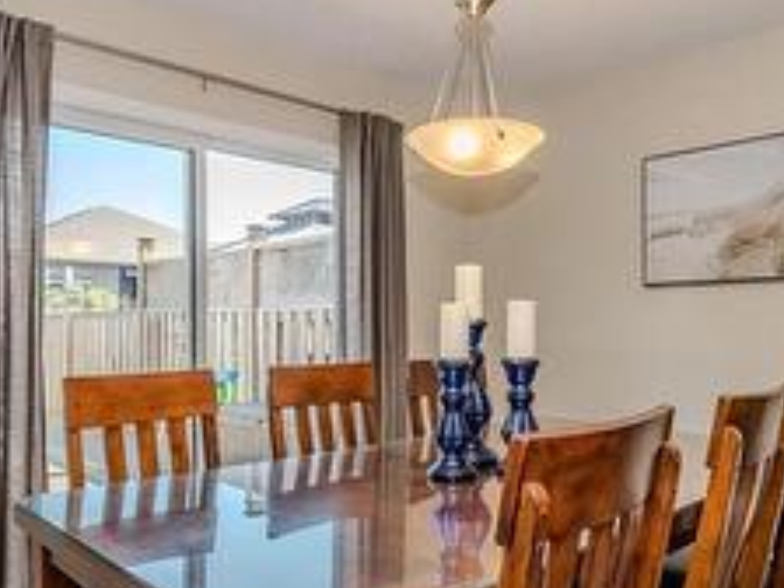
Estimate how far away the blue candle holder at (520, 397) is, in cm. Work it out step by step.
Endpoints: (520, 358), (520, 437)
Actual span ≈ 21.2 cm
Span in pixels = 437 − 358 = 79 px
Focal length ≈ 730 px
Depth = focal length × actual span ÷ span in pixels = 730 × 21.2 ÷ 79 = 195.9 cm
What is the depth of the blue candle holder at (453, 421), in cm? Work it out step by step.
Endpoints: (451, 357), (450, 486)
Actual span ≈ 32.7 cm
Span in pixels = √((451 − 450)² + (486 − 357)²) = 129 px
Depth = focal length × actual span ÷ span in pixels = 730 × 32.7 ÷ 129 = 185.0 cm
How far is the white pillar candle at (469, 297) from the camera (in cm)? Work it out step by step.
Endpoints: (468, 263), (470, 324)
Actual span ≈ 16.2 cm
Span in pixels = √((470 − 468)² + (324 − 263)²) = 61 px
Depth = focal length × actual span ÷ span in pixels = 730 × 16.2 ÷ 61 = 193.9 cm
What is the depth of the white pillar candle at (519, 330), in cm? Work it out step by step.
Endpoints: (521, 299), (521, 360)
Actual span ≈ 15.8 cm
Span in pixels = 360 − 299 = 61 px
Depth = focal length × actual span ÷ span in pixels = 730 × 15.8 ÷ 61 = 189.1 cm
